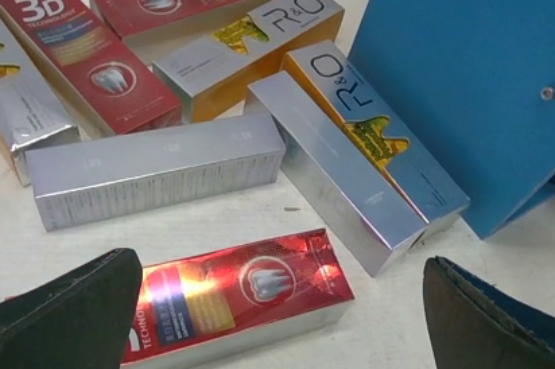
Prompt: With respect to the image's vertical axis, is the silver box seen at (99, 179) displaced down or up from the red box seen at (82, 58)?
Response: down

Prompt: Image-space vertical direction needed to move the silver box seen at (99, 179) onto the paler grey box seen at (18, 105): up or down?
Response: up

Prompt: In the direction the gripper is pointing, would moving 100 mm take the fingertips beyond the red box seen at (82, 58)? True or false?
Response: false

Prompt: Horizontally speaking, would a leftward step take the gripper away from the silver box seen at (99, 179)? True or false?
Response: false

